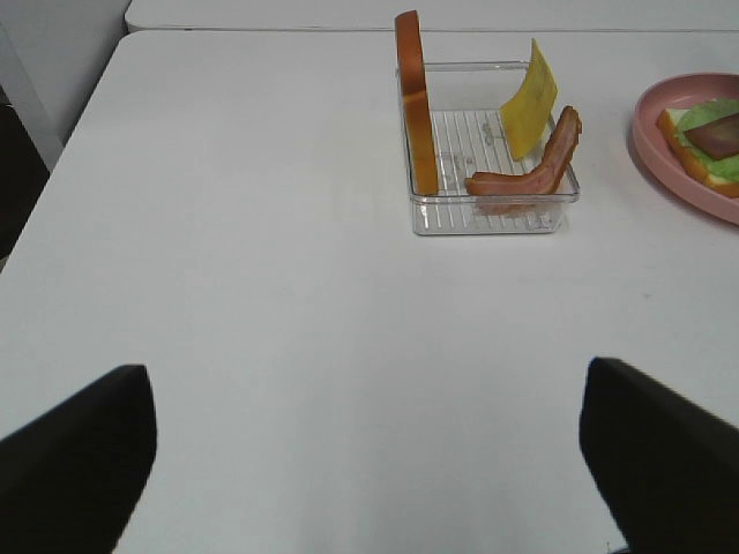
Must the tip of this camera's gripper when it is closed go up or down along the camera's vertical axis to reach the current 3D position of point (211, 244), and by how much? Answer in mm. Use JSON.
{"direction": "up", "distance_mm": 38}

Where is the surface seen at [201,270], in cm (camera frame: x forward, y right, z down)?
(45.3, -13.2, 1.5)

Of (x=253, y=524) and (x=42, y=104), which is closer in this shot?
(x=253, y=524)

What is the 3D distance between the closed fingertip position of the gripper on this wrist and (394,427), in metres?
0.263

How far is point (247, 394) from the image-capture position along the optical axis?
1.260 ft

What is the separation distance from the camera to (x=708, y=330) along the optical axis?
0.423 m

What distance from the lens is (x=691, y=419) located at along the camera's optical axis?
0.091m

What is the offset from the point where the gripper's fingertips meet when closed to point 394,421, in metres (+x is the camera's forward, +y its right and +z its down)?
(0.252, 0.018, 0.079)

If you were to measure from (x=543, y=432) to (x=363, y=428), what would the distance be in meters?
0.116

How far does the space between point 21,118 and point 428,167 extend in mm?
401

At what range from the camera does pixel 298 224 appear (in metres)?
0.488

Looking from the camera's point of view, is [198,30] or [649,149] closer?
[649,149]

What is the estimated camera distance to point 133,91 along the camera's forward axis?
611mm

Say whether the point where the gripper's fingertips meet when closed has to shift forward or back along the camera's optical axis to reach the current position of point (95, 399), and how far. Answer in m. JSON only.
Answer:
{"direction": "back", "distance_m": 0.022}

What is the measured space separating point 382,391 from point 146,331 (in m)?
0.177

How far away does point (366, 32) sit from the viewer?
0.695m

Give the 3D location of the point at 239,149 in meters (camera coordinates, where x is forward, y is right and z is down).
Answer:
(0.551, -0.123, -0.099)

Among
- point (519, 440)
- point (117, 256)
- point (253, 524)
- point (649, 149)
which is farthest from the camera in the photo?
point (649, 149)

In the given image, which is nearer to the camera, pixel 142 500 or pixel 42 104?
pixel 142 500

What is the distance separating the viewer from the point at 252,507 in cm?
33.7

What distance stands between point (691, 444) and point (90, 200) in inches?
20.23

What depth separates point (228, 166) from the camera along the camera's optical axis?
0.535 meters

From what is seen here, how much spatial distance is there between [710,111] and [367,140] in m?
0.327

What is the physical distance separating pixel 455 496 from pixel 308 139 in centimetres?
35.7

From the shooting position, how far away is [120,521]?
0.345 feet

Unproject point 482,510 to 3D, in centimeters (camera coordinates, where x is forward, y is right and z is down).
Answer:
(33.7, 6.7, 15.2)

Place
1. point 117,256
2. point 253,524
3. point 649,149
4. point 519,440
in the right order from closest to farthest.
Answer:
point 253,524, point 519,440, point 117,256, point 649,149
